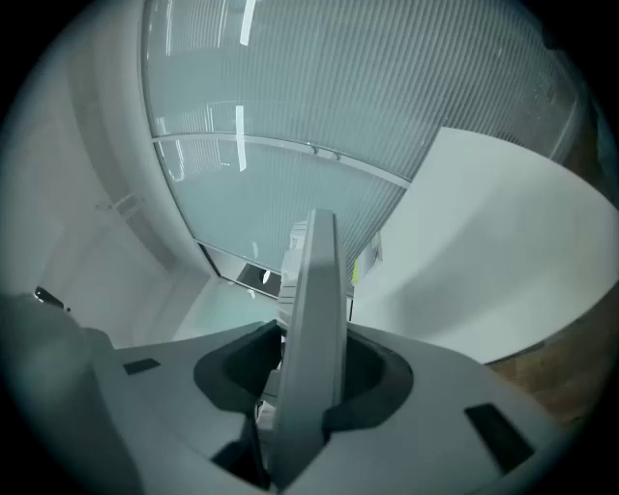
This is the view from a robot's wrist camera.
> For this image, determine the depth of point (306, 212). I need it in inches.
18.1 in
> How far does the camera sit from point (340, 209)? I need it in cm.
42.6 cm
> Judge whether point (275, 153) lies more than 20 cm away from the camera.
yes
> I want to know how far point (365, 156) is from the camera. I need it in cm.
29.2 cm
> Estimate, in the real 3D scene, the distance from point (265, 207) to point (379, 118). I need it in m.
0.405 m
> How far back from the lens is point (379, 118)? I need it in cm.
22.2 cm
